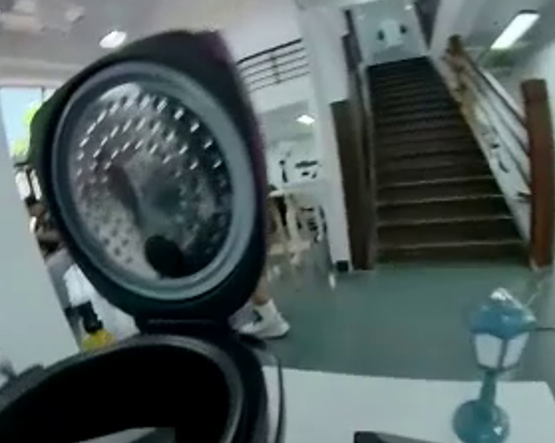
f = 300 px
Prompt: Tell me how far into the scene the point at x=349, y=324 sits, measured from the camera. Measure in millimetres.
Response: 1659 millimetres.

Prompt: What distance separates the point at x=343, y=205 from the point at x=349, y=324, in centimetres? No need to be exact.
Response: 101 centimetres.

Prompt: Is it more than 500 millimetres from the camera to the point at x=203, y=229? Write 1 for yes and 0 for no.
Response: 0

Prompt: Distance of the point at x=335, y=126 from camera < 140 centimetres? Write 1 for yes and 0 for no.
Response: 0

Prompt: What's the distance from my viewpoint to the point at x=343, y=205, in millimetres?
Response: 2357 millimetres.

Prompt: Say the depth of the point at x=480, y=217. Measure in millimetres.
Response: 2344 millimetres.

